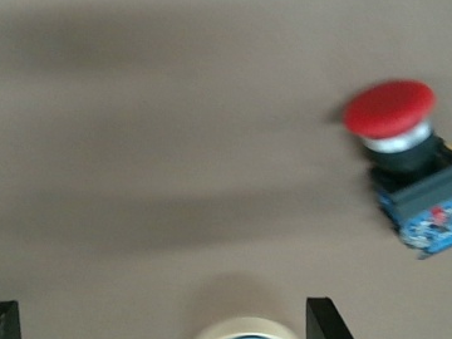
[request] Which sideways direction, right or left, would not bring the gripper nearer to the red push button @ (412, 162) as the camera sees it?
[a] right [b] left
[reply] b
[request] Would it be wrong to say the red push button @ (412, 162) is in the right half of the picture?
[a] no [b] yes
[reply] a
